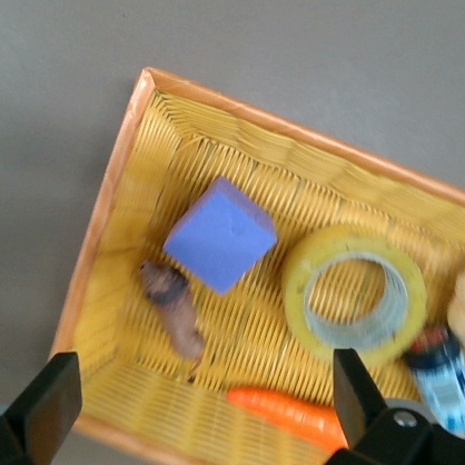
[request] How wide is the purple cube where the fingers would close on it in centimetres?
[reply] About 6.2 cm.
[request] Give me the range from the camera to the yellow basket. Answer in centimetres.
[reply] About 35.6 cm.
[request] depth of the orange toy carrot
Answer in centimetres.
[reply] About 37.9 cm.
